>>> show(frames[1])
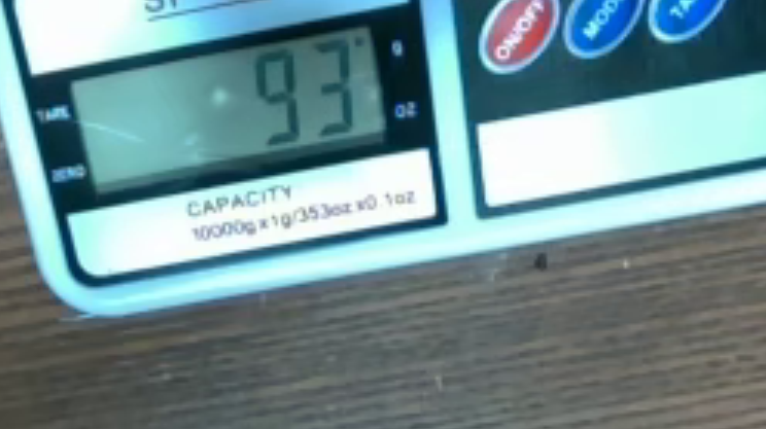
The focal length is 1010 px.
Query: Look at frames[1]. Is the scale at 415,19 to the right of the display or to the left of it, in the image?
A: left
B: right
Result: B: right
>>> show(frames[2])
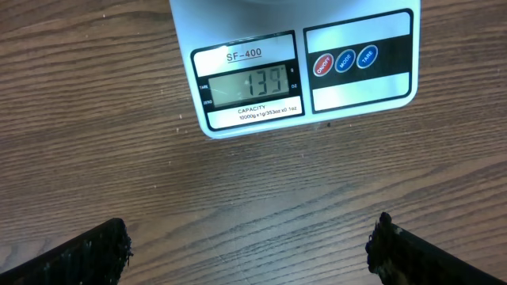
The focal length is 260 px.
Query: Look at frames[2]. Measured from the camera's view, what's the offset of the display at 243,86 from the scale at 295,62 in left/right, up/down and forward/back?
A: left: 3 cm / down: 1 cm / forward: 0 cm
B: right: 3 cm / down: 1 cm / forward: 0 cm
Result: A: left: 3 cm / down: 1 cm / forward: 0 cm
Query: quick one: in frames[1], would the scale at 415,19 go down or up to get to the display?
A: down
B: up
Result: A: down
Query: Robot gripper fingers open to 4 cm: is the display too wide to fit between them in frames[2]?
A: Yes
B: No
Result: B: No
